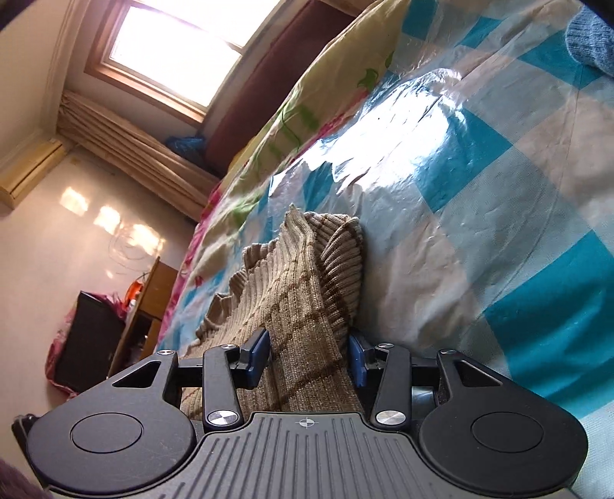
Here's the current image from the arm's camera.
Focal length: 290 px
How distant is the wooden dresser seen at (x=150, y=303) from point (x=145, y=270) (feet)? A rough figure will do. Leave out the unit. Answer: 2
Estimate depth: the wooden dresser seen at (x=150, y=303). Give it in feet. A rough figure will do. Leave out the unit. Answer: 5
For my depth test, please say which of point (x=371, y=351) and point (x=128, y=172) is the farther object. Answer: point (x=128, y=172)
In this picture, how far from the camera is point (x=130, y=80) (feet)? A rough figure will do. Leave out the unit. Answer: 6
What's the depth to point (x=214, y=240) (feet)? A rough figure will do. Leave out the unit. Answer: 2
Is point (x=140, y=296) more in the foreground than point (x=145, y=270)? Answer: Yes
